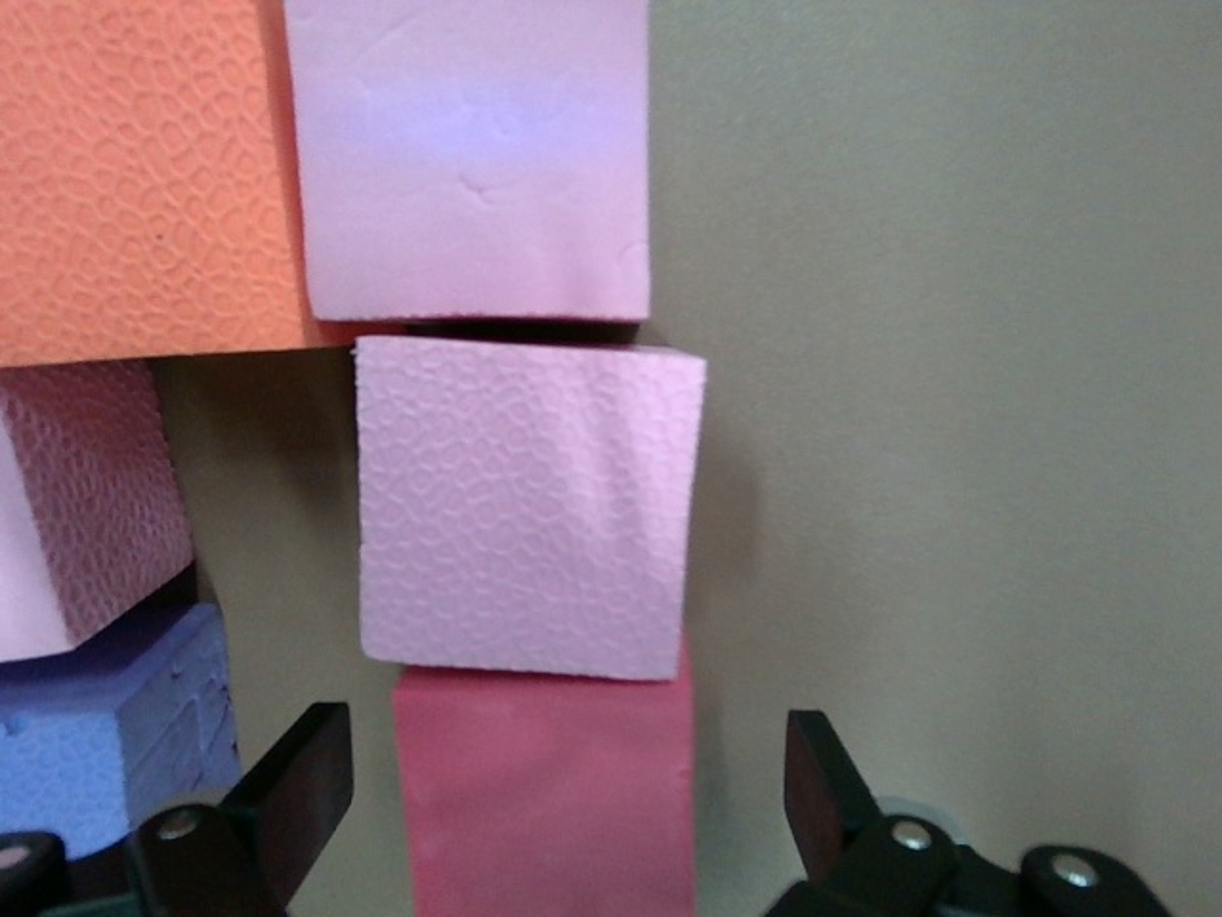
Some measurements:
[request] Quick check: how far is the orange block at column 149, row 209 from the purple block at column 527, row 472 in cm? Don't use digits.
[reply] eight centimetres
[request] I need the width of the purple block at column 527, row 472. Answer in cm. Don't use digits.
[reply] six centimetres
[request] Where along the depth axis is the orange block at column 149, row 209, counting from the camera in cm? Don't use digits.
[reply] twelve centimetres
